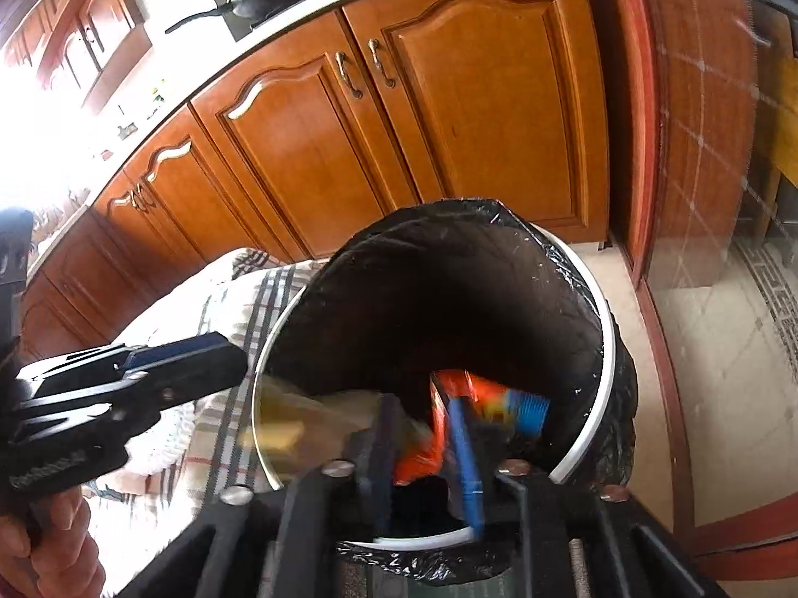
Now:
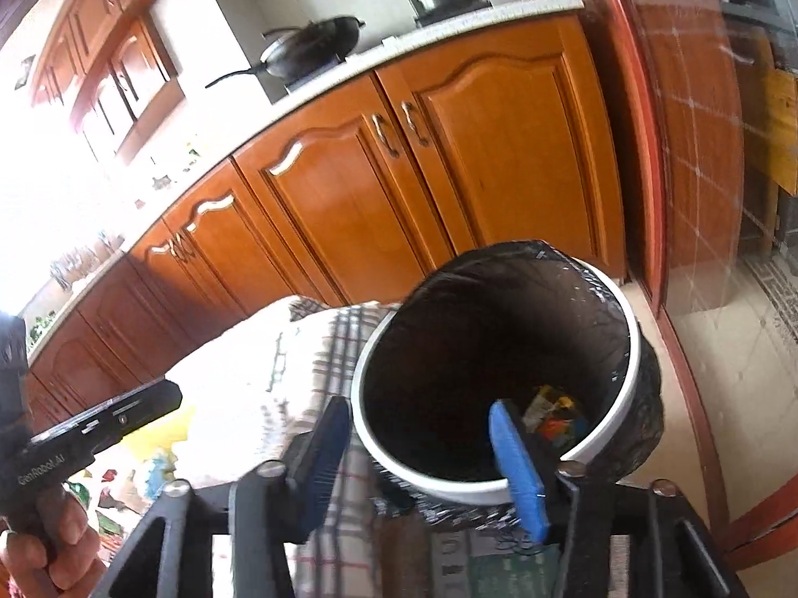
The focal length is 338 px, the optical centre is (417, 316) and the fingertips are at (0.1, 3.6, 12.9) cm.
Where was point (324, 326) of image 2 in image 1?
[249, 291]
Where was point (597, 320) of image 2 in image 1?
[563, 308]
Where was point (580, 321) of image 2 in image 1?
[543, 303]
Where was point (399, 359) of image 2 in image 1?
[321, 335]
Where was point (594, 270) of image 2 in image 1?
[563, 247]
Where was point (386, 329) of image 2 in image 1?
[299, 302]
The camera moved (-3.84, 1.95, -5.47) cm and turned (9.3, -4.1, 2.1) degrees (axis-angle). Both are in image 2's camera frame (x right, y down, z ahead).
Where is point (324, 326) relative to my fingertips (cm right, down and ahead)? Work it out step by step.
In image 1: (249, 291)
Lens distortion: too large to triangulate
Depth by eye ~ 36.8 cm
Right of the camera ~ -10.4 cm
Down from the camera ~ 1.1 cm
From the fingertips = (right, down, depth) - fingertips = (-10.4, 1.1, 36.8) - (0.1, 3.6, 12.9) = (-10.5, -2.5, 23.9) cm
Would closing now pinch that exact spot? no
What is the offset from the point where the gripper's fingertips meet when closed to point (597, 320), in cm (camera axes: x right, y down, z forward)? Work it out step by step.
In image 1: (563, 308)
Lens distortion: significant, but it mostly cancels in the depth
Corrected for the turn = (563, 308) rotated by (-9.3, 4.1, -2.1) degrees = (595, 358)
Disparity in y = 358 - 320 = 38 px
Pixels from centre = 358 - 316 = 42 px
Depth = (focal length * move down - pixels from centre * move ahead) / disparity = (338 * 1.95 - 42 * (-5.47)) / 38 = (659.1 - (-229.74)) / 38 = 888.84 / 38 = 23.4 cm
Right of the camera ~ 13.8 cm
Down from the camera ~ 0.3 cm
From the fingertips = (right, down, depth) - fingertips = (13.8, 0.3, 23.4) - (0.1, 3.6, 12.9) = (13.7, -3.3, 10.5) cm
Would closing now pinch that exact spot? no
